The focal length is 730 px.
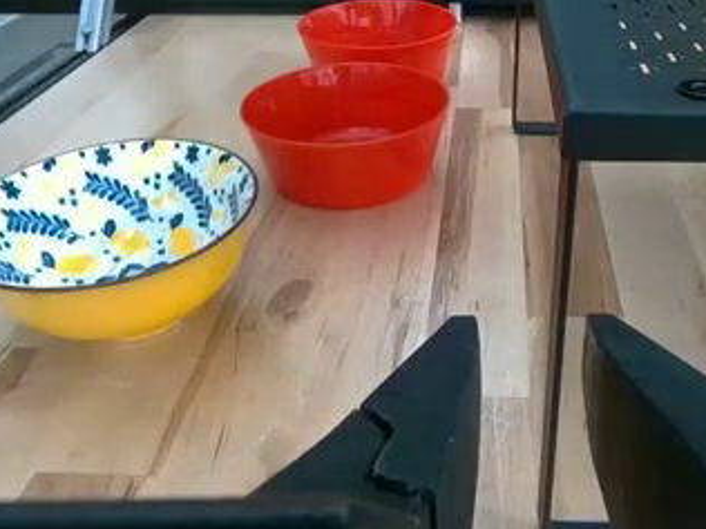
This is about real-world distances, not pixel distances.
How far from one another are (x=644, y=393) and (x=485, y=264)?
28.5 centimetres

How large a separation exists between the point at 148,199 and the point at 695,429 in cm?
33.5

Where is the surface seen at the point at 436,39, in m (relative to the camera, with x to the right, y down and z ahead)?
(0.058, -0.154, 0.485)

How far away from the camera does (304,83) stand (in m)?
0.457

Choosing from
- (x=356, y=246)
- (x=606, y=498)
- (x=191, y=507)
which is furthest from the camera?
(x=356, y=246)

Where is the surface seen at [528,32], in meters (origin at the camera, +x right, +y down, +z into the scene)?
(0.159, -0.211, 0.634)

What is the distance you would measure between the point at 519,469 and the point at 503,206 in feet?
0.594

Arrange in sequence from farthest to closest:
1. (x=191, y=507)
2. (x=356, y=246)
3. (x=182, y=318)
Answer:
(x=356, y=246), (x=182, y=318), (x=191, y=507)

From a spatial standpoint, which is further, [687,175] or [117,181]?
[687,175]

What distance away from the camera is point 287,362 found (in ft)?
1.034

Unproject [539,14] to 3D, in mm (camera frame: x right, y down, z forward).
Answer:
(55, -74, 205)

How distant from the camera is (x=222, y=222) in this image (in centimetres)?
34.7

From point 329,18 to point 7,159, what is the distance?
232mm

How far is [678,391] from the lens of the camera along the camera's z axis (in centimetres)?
7.5

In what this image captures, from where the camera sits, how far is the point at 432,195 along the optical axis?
0.417 m

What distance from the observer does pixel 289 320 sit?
339mm

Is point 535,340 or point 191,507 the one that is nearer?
point 191,507

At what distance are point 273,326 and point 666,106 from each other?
8.95 inches

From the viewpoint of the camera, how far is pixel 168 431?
292mm

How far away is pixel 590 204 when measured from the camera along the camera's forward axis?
38.9cm

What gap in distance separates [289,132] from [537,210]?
0.527ft

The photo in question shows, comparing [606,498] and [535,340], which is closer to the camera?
[606,498]

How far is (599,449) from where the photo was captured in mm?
92
